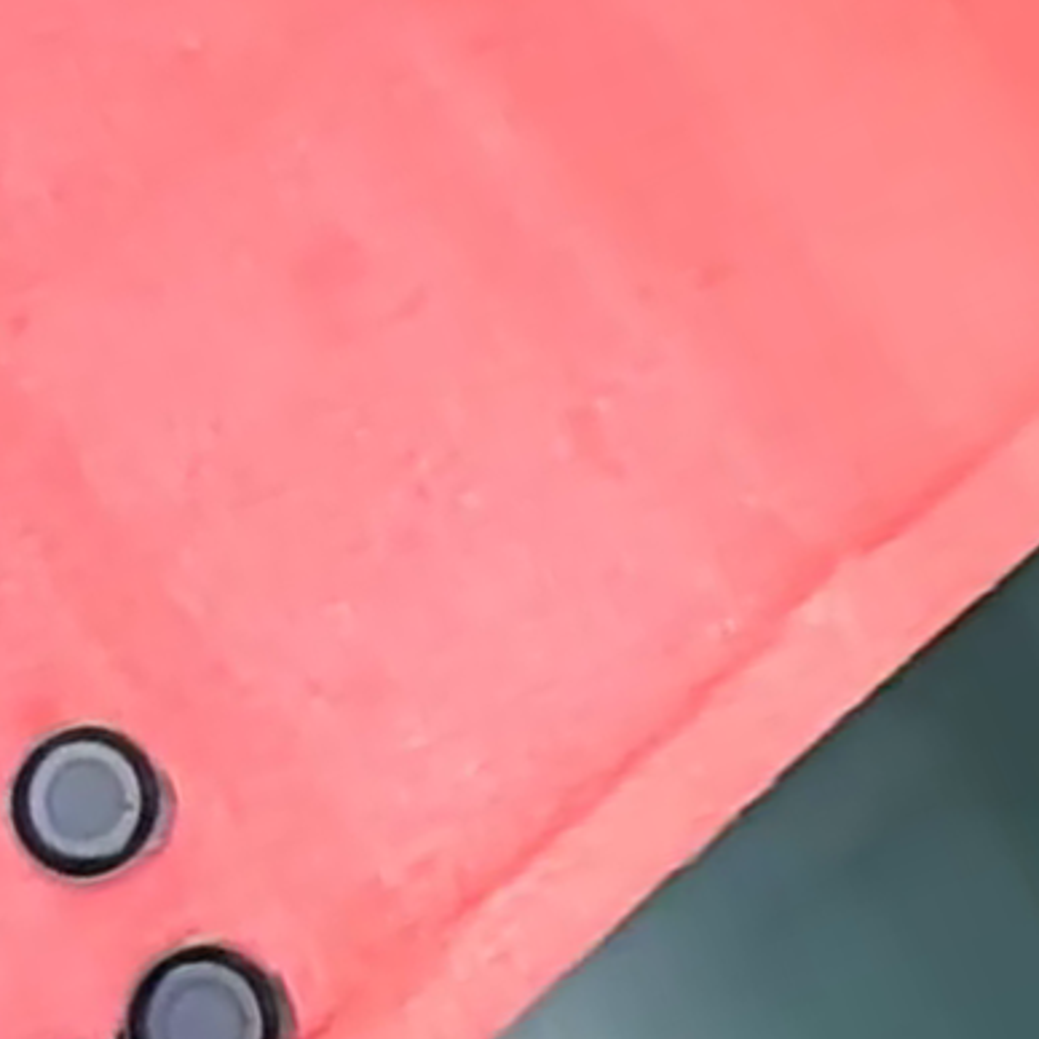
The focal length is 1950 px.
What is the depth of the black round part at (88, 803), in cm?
38.0
